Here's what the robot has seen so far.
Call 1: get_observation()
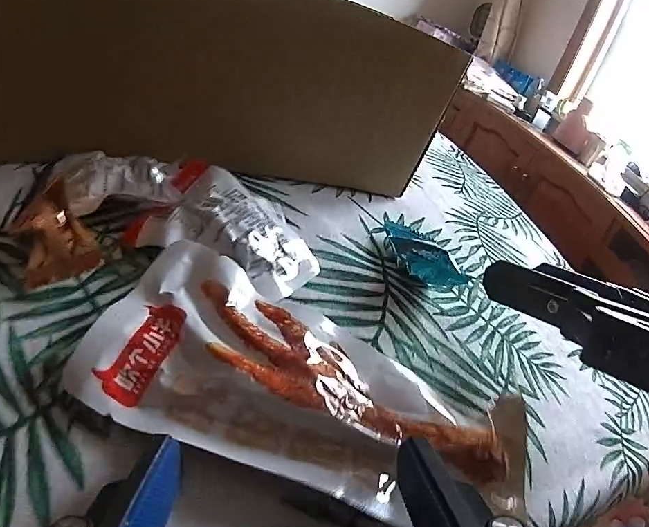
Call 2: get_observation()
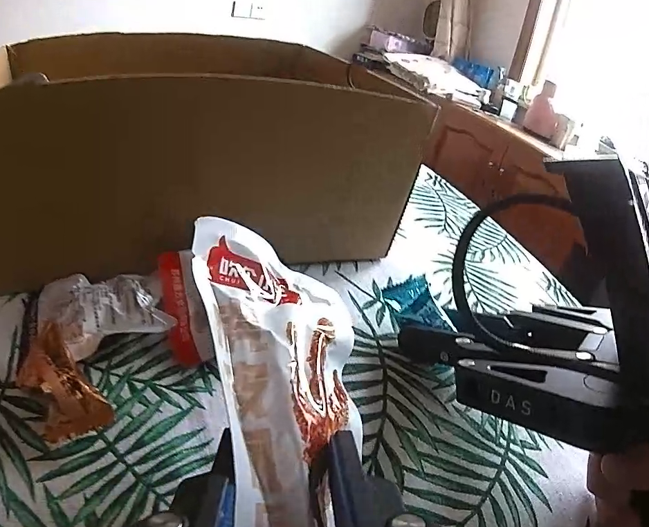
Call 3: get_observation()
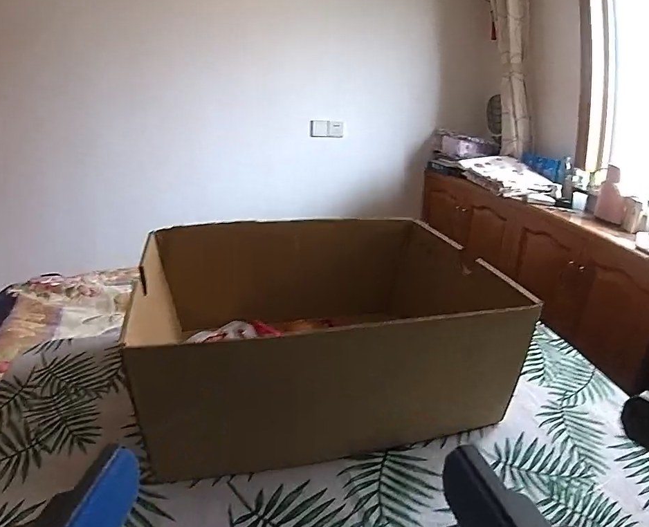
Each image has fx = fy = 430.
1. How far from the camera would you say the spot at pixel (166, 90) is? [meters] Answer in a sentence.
It's roughly 1.771 m from the lens.
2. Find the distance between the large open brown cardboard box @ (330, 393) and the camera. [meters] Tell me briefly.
Around 0.266 m.
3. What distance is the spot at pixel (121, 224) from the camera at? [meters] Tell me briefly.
Around 1.916 m.
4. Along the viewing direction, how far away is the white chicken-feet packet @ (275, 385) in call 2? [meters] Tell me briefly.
About 0.112 m.
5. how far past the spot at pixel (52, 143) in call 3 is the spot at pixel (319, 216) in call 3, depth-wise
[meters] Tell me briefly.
Estimated 0.578 m.
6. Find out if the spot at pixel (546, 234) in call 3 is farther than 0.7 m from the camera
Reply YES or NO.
YES
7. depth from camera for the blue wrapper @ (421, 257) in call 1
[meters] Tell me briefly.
0.221 m.
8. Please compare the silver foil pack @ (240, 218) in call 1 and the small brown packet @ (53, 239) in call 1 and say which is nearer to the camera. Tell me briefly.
The small brown packet.
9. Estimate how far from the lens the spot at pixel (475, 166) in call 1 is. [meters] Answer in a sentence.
Its depth is about 0.481 m.
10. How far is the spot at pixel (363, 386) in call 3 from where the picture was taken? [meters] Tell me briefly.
Roughly 0.271 m.
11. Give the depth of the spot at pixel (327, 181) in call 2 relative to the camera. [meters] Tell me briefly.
About 0.249 m.
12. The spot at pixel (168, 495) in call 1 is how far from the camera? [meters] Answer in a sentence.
That's 0.090 m.
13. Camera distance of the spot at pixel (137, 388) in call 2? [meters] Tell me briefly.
Somewhere near 0.173 m.
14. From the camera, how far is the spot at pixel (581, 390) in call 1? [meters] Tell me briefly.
Close to 0.220 m.
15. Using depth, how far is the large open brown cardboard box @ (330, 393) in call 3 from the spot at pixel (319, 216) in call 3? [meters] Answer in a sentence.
It's about 1.998 m.
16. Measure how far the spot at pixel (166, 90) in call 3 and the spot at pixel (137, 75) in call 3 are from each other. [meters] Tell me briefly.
Best guess: 0.162 m.
